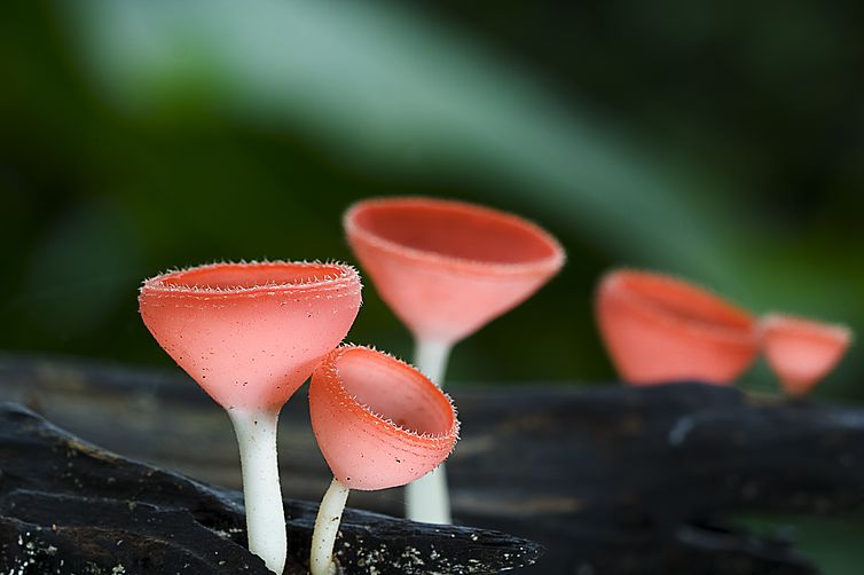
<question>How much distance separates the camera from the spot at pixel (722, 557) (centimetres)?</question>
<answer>21.7 centimetres</answer>
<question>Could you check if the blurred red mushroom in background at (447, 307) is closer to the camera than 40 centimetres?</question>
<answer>yep</answer>
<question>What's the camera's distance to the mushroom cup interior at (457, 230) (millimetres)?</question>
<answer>207 millimetres</answer>
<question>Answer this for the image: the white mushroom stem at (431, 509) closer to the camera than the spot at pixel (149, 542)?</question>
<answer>nope</answer>
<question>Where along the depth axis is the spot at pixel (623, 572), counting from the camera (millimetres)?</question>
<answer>214 millimetres</answer>
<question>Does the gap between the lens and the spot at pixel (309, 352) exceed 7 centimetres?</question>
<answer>yep</answer>
